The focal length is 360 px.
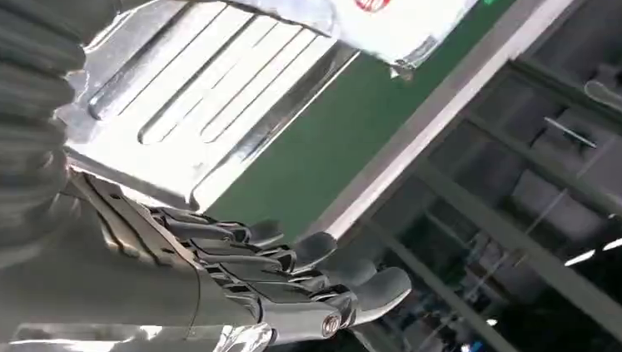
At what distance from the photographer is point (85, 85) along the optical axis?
0.236 metres

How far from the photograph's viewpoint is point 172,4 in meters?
0.242

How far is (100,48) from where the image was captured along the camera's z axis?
229mm

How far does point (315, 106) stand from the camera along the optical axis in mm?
550

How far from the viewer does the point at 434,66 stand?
74.5cm

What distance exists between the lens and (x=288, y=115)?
37.1 cm

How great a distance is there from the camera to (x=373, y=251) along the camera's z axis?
302.4 cm
